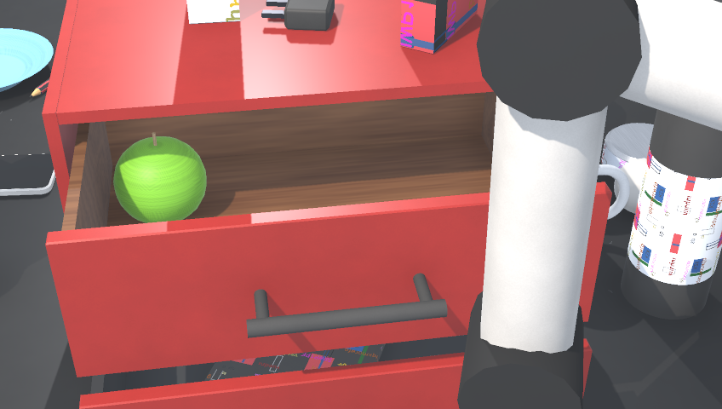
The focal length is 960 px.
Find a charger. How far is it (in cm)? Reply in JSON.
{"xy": [302, 14], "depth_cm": 73.9}
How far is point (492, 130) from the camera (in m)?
0.81
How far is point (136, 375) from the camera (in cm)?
77.4
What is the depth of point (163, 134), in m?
0.80
